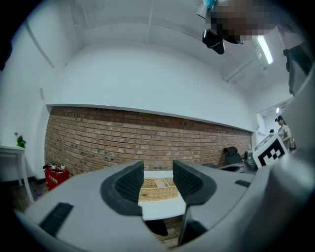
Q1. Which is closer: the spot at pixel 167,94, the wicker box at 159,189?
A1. wicker box at 159,189

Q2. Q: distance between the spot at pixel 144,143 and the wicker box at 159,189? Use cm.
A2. 53.8

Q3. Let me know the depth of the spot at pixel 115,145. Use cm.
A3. 75.0

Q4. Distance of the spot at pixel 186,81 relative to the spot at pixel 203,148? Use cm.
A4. 105.4

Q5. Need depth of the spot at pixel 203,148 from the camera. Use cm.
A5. 96.7

